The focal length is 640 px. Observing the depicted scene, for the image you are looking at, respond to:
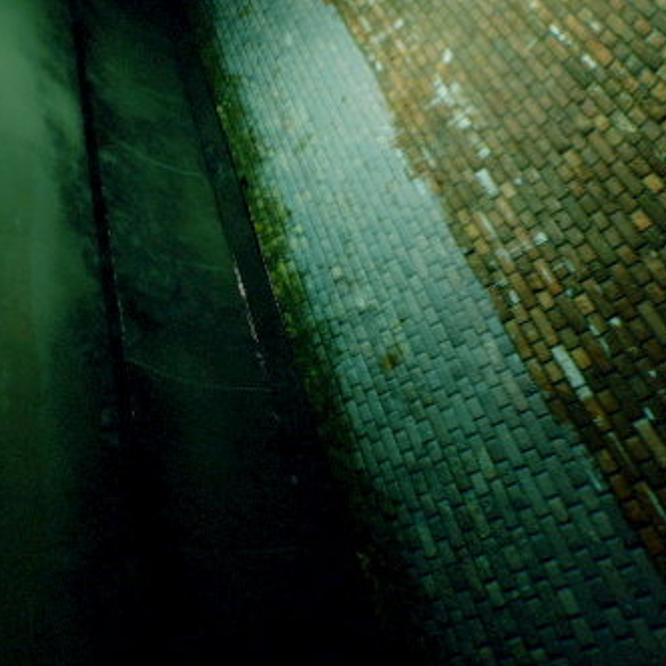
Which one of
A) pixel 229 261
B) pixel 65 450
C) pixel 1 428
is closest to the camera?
pixel 1 428

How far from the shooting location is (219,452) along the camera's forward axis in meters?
4.53

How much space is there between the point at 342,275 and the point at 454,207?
1.05 m

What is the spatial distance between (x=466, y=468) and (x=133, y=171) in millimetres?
3771

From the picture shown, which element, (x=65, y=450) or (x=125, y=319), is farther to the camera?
(x=125, y=319)

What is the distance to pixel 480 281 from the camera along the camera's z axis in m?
4.89

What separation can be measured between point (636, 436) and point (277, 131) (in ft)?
14.0

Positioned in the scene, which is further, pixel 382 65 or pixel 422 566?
pixel 382 65

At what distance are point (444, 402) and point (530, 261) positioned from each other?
1.17 meters

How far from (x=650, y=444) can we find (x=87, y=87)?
537 cm

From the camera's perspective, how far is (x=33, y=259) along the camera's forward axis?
3.96 meters

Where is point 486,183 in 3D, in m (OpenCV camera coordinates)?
(1.15, -1.17, 5.13)

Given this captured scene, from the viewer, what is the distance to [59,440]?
3.45 m

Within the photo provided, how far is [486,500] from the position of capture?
14.3ft

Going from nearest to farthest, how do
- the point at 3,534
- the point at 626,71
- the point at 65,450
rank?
the point at 3,534 → the point at 65,450 → the point at 626,71

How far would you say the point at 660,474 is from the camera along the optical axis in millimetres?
3972

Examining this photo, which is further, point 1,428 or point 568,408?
point 568,408

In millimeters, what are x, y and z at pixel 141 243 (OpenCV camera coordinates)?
(-1605, -745, 5122)

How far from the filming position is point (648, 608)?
3.80m

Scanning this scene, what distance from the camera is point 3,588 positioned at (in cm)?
272

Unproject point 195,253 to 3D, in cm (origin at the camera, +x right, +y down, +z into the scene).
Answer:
(-126, -72, 563)

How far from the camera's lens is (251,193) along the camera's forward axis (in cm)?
633

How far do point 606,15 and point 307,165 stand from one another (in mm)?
2649
